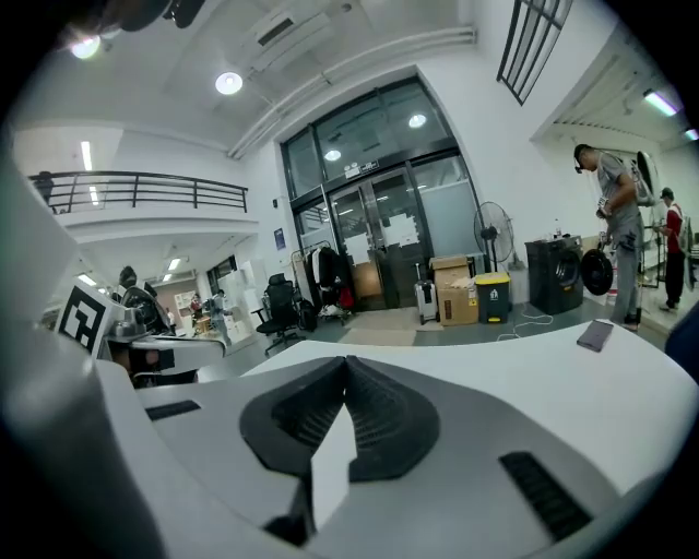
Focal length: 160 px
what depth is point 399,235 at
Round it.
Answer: About 2.7 m from the camera.
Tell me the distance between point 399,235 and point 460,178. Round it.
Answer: About 1.4 m.
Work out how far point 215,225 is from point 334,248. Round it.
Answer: It's about 2.6 m.
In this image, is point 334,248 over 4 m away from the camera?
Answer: No.
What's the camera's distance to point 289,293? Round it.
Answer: The depth is 2.5 m.
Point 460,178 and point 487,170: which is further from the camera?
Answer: Point 460,178 lies farther out.
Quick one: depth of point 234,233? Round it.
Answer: Close to 3.3 m.
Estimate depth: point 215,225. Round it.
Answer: I'd estimate 2.8 m.
